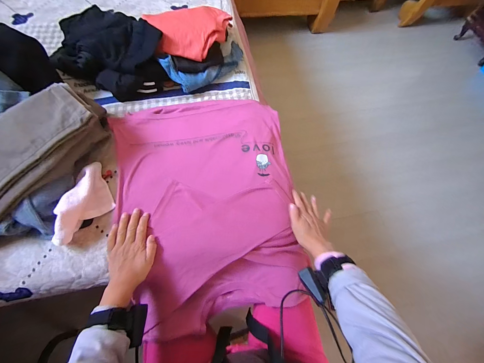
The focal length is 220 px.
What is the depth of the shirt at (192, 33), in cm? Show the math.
Edge pixels: (153, 26), (230, 15)
Actual span ≈ 23.5 cm
Span in pixels = sqrt((230 - 153)^2 + (26 - 15)^2) = 78 px
Distance from the camera = focal length * actual span / span in pixels = 220 * 23.5 / 78 = 66.3 cm
